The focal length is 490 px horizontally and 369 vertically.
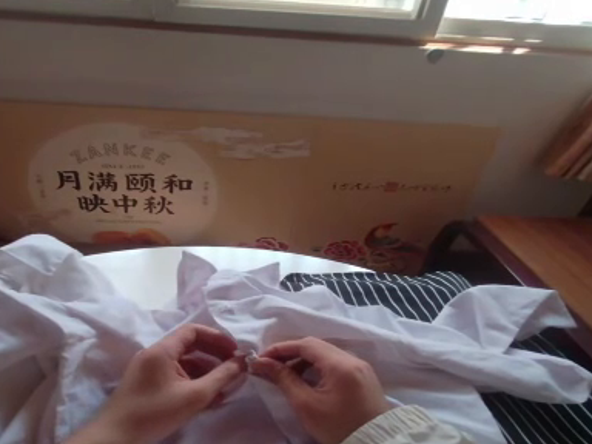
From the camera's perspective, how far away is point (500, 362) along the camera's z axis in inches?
17.66

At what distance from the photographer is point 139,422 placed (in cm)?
32.4

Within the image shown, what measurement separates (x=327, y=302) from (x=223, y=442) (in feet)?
0.716

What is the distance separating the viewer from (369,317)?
54.0 cm

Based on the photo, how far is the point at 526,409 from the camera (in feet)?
1.454

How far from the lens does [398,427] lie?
34.0 centimetres

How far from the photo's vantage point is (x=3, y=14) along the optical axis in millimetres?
1205

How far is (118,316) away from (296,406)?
7.65 inches

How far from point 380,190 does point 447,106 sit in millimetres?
341

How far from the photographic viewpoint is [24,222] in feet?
4.762

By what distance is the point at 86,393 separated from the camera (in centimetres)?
38.2

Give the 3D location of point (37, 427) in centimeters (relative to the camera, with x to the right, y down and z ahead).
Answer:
(-20.2, 21.2, 33.7)

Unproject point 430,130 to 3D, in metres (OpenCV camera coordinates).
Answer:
(0.372, -0.329, 1.499)

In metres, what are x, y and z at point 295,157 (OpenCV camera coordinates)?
(-0.007, -0.237, 1.455)

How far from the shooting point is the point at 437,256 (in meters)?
1.651
